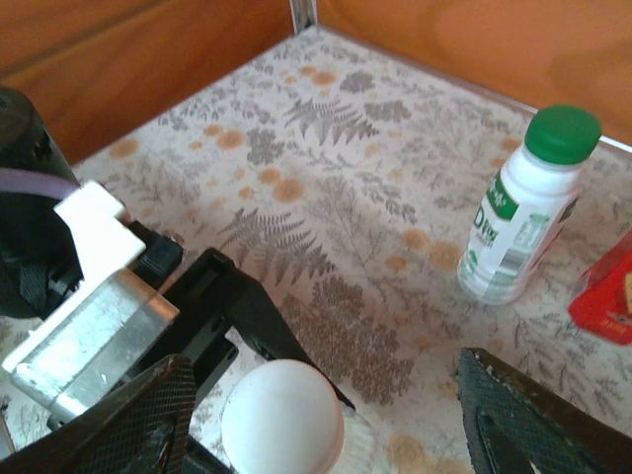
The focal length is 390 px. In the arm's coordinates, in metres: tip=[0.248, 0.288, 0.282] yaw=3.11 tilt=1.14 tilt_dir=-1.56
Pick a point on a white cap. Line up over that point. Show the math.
White cap: at (281, 419)
Spot straight below the gripper: (335, 406)
Gap right in the picture ≈ -0.017 m
Gap up in the picture ≈ -0.004 m
Picture right, in the arm's axes = (cos(yaw), sin(yaw)) = (cos(3.11), sin(3.11)) = (-1.000, 0.032)
Picture up, in the arm's axes = (-sin(yaw), cos(yaw)) = (-0.032, -1.000)
Move = gap right × picture right + gap up × picture up = -0.017 × (-1.000, 0.032) + (-0.004) × (-0.032, -1.000) = (0.017, 0.003) m
Goal = tip + move = (0.248, 0.288) + (0.017, 0.003) = (0.265, 0.291) m
Distance to move = √(0.017² + 0.003²) = 0.017 m
Lined up already (within 0.02 m)? 0.017 < 0.02, so yes
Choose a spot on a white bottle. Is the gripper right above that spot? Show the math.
White bottle: at (529, 199)
Spot straight below the gripper: (335, 406)
Gap right in the picture ≈ 0.134 m
Gap up in the picture ≈ 0.150 m
Picture right, in the arm's axes = (cos(yaw), sin(yaw)) = (cos(3.11), sin(3.11)) = (-1.000, 0.032)
Picture up, in the arm's axes = (-sin(yaw), cos(yaw)) = (-0.032, -1.000)
Move = gap right × picture right + gap up × picture up = 0.134 × (-1.000, 0.032) + 0.150 × (-0.032, -1.000) = (-0.139, -0.146) m
Goal = tip + move = (0.248, 0.288) + (-0.139, -0.146) = (0.109, 0.142) m
Distance to move = √((-0.139)² + (-0.146)²) = 0.202 m
Lined up (within 0.02 m)? 0.202 ≥ 0.02, so no
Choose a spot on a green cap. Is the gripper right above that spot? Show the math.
Green cap: at (563, 135)
Spot straight below the gripper: (335, 406)
Gap right in the picture ≈ 0.143 m
Gap up in the picture ≈ 0.159 m
Picture right, in the arm's axes = (cos(yaw), sin(yaw)) = (cos(3.11), sin(3.11)) = (-1.000, 0.032)
Picture up, in the arm's axes = (-sin(yaw), cos(yaw)) = (-0.032, -1.000)
Move = gap right × picture right + gap up × picture up = 0.143 × (-1.000, 0.032) + 0.159 × (-0.032, -1.000) = (-0.148, -0.154) m
Goal = tip + move = (0.248, 0.288) + (-0.148, -0.154) = (0.100, 0.134) m
Distance to move = √((-0.148)² + (-0.154)²) = 0.214 m
Lined up (within 0.02 m)? 0.214 ≥ 0.02, so no
